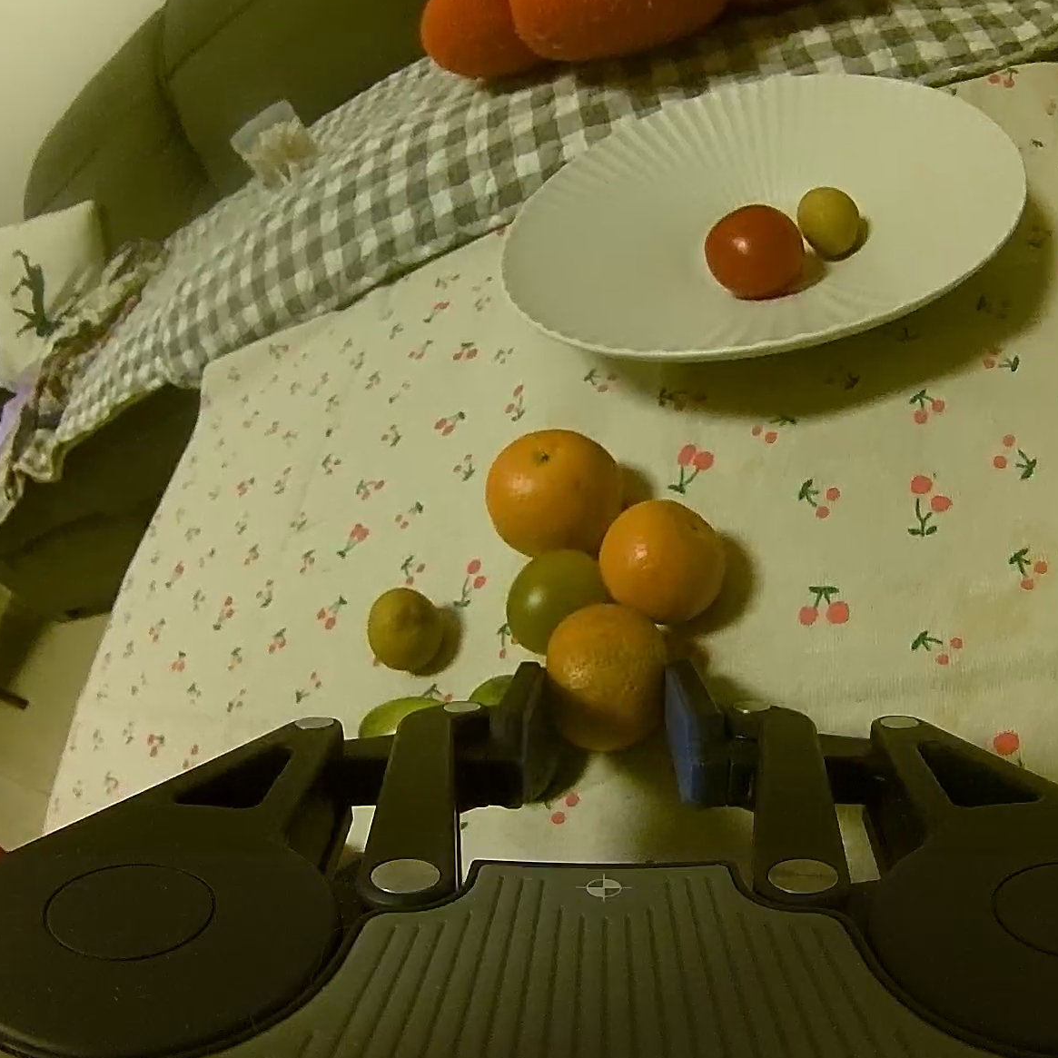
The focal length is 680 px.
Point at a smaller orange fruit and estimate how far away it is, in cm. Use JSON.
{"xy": [662, 561], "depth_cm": 16.7}
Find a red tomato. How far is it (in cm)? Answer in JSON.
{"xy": [753, 245], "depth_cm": 21.9}
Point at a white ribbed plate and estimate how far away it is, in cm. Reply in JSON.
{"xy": [607, 271], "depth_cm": 26.2}
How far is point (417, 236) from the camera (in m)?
0.382
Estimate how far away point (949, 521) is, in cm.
16.3
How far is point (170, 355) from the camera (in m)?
0.473
